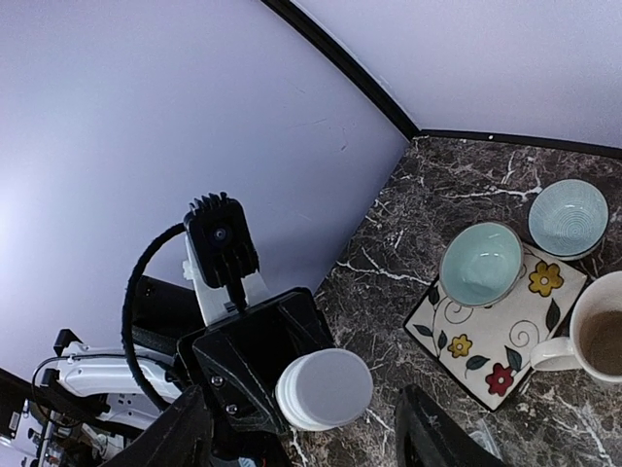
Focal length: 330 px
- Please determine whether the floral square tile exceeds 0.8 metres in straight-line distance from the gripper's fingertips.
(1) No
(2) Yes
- 1
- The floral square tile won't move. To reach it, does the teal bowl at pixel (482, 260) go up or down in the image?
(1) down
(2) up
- 1
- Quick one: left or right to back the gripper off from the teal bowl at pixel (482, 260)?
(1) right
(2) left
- 2
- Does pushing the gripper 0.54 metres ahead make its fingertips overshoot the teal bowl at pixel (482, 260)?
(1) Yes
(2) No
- 1
